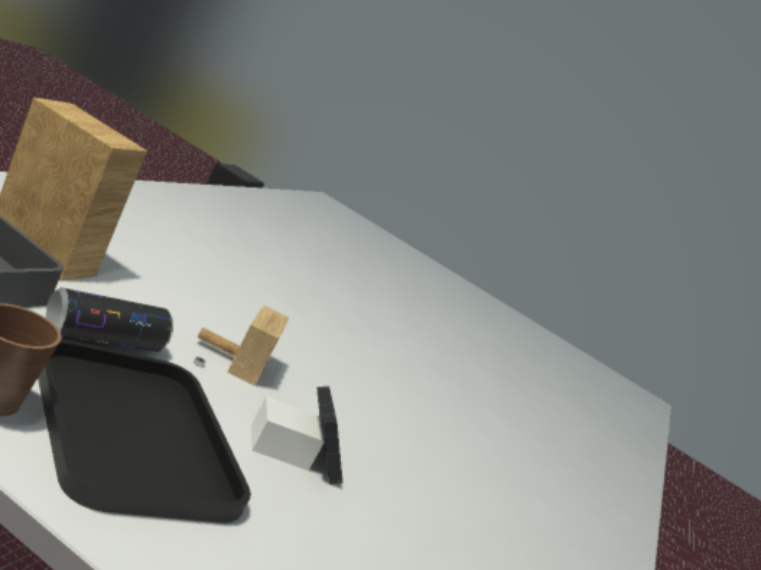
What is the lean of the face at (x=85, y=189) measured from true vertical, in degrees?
0 deg
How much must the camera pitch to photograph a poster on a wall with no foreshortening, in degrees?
14 deg
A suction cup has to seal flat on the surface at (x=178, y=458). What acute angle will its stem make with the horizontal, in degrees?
90 deg
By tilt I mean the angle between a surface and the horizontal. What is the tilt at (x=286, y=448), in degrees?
90 deg
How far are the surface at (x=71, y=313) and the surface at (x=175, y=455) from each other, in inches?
8 inches
